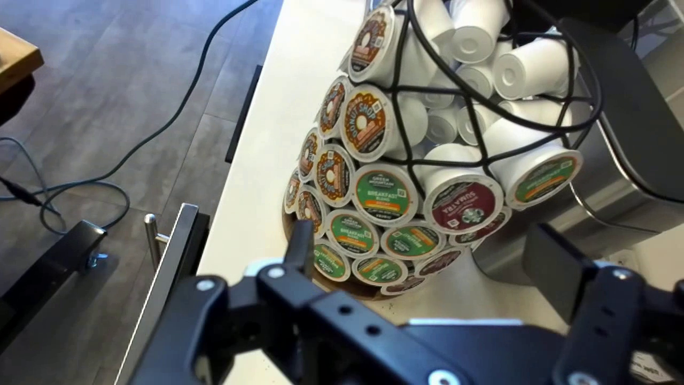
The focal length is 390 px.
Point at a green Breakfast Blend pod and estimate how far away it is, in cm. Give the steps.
Pixel: (385, 195)
Endpoints: (353, 195), (417, 195)
Apparent span = 417 - 353 = 64 px
True span ~ 4.7 cm
Distance = focal length * true span / apparent span = 390 * 4.7 / 64 = 28.6 cm
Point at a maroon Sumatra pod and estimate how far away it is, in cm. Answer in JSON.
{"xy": [464, 208], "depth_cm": 25.1}
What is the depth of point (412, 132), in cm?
25.3
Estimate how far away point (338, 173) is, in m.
0.300
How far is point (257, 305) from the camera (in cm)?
11.1
